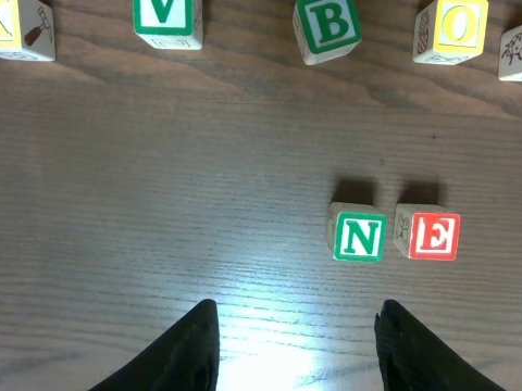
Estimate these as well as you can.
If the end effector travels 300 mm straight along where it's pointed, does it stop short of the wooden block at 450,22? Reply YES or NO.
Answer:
NO
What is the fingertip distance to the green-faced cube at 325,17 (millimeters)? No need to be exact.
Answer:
161 mm
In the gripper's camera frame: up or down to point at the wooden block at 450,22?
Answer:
Up
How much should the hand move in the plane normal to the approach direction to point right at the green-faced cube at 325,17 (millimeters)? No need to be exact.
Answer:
Right by 17 mm, up by 75 mm
